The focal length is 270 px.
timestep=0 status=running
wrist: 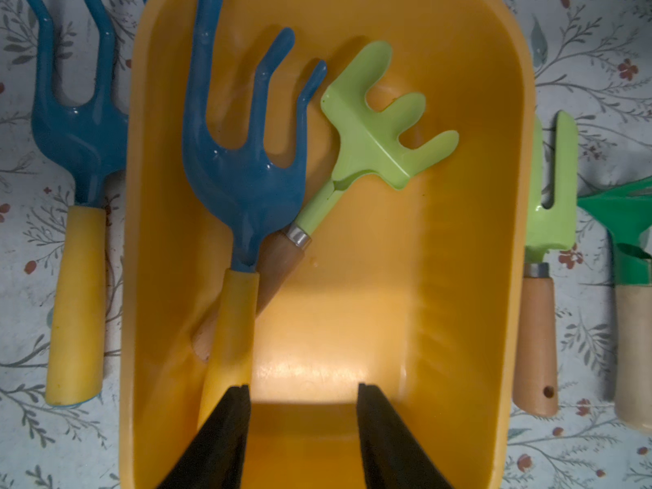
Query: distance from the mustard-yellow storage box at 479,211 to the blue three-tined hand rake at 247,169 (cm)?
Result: roughly 12.0cm
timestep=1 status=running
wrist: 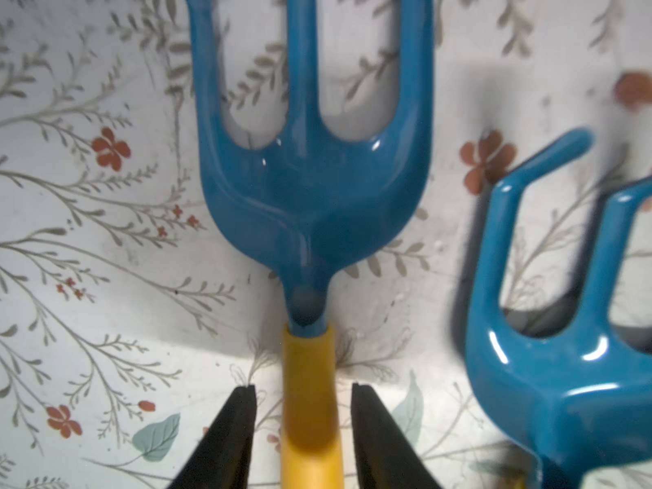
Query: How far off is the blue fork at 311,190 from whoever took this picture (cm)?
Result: roughly 9.0cm
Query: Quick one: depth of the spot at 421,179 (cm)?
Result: roughly 9.0cm
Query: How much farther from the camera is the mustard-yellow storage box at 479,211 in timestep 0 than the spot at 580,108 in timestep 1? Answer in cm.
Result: 6.7cm
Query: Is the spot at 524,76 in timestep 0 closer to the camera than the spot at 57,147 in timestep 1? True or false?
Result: false
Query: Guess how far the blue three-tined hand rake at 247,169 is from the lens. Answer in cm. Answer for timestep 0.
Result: roughly 12.5cm
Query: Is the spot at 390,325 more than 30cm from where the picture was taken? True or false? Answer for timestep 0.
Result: false
